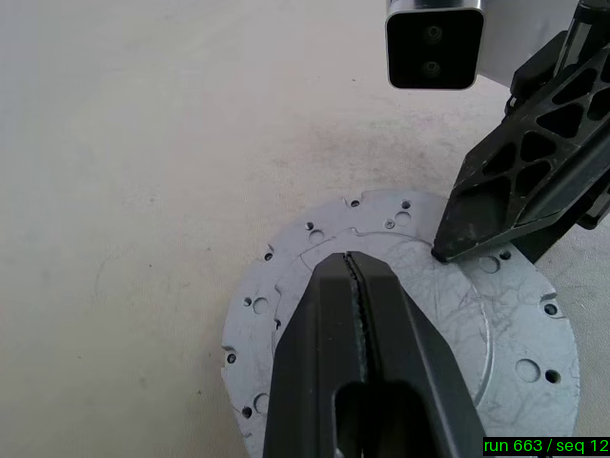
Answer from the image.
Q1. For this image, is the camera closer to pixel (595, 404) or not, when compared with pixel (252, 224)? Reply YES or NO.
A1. YES.

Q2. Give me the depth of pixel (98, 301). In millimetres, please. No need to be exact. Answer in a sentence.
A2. Pixel (98, 301) has a depth from the camera of 145 mm.

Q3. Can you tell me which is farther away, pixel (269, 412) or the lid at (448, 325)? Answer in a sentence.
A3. Between pixel (269, 412) and the lid at (448, 325), the more distant from the lens is the lid at (448, 325).

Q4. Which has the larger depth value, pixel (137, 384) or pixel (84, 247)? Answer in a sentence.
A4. Looking at pixel (137, 384) and pixel (84, 247), the one further back is pixel (84, 247).

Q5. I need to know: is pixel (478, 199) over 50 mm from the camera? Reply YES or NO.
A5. YES.

